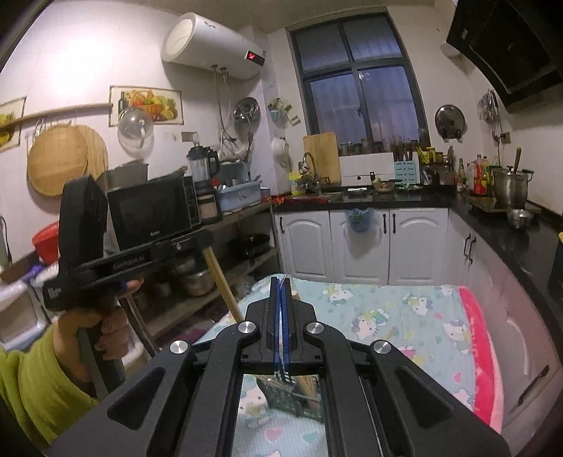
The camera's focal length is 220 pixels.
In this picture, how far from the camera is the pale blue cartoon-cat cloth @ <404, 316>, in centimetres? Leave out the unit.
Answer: 49.2
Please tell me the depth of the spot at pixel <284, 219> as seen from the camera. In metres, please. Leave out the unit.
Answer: 1.607
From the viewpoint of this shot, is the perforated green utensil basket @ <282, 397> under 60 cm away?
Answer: Yes
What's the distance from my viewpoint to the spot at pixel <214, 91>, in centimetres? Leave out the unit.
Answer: 146.4
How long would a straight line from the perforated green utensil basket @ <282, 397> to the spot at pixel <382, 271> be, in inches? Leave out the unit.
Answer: 50.7
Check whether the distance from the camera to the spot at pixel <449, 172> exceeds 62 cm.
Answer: Yes
